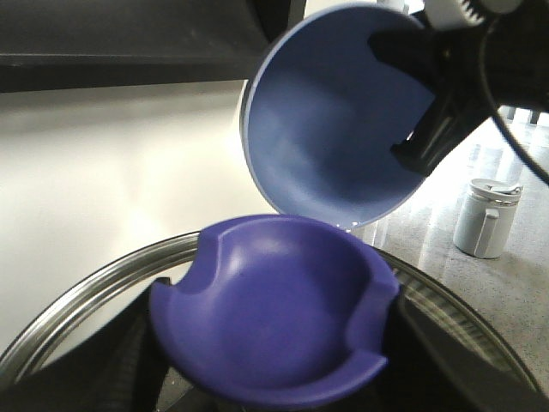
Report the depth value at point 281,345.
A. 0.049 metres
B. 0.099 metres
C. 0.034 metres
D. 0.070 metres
B

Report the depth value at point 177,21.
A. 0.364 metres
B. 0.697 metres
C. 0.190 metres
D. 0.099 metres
A

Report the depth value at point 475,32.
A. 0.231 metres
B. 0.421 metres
A

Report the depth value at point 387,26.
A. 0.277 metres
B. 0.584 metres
A

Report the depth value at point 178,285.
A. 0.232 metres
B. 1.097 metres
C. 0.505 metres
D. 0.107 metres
D

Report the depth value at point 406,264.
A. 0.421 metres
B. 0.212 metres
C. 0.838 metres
B

